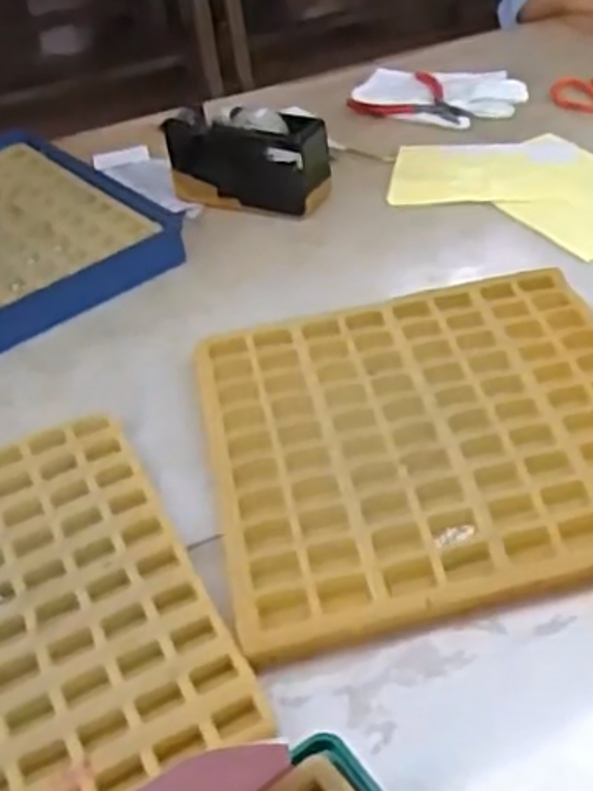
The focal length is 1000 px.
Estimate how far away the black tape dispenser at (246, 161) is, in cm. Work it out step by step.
Endpoints: (168, 158), (331, 166)
Physical size ≈ 13.7 cm
Size in pixels = sqrt((331 - 168)^2 + (166 - 158)^2) = 163 px
Distance = focal length * physical size / size in pixels = 1000 * 13.7 / 163 = 84.0 cm
